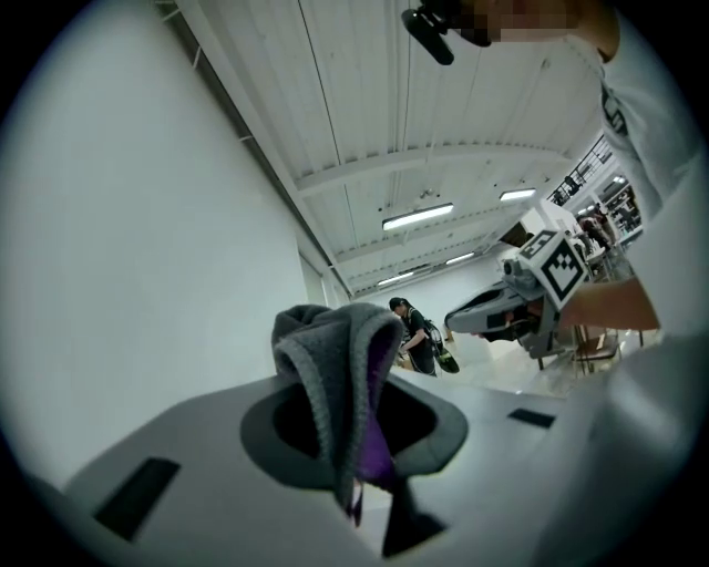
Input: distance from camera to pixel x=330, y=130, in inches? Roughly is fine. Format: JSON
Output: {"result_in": 45}
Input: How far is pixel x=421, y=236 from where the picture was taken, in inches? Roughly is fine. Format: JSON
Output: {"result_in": 129}
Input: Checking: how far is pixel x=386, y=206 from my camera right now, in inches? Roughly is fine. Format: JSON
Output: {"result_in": 93}
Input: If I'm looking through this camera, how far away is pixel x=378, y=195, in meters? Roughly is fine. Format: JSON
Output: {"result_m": 2.10}
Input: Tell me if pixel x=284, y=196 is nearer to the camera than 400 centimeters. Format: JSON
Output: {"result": true}
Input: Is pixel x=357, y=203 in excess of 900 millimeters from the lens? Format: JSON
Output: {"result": true}
